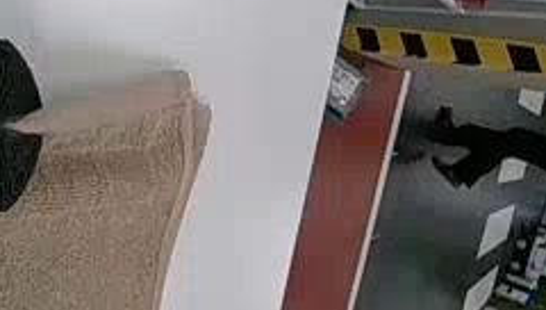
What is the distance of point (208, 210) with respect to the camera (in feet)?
1.075

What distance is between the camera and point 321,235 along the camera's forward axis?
8.261 ft

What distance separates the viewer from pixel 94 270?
25.1 cm

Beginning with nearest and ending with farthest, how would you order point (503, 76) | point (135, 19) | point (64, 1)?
point (64, 1)
point (135, 19)
point (503, 76)

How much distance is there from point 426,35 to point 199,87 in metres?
1.788

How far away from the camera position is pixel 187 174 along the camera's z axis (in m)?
0.284

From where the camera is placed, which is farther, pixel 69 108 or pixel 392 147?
pixel 392 147

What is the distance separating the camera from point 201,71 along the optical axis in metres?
0.287

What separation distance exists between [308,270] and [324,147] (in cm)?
63.2

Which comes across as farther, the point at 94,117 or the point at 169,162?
the point at 169,162

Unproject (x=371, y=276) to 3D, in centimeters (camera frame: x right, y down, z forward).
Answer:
(59.6, 74.8, 319.7)

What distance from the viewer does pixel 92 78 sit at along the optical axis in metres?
0.225

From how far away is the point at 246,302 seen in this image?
40.0 centimetres

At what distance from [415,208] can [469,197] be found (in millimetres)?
1602

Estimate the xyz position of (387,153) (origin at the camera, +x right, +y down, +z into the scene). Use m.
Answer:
(0.639, -0.011, 2.911)

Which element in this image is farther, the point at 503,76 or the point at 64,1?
the point at 503,76

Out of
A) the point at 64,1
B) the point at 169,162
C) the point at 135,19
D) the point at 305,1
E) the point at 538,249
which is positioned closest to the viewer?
the point at 64,1

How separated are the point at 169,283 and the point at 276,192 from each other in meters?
0.117

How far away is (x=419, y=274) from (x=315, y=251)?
1.934 metres

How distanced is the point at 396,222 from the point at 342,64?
65.35 inches

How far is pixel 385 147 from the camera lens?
2.862m

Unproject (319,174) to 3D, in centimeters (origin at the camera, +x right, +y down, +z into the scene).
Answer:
(20.5, 8.6, 232.4)

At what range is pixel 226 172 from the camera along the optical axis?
1.092ft
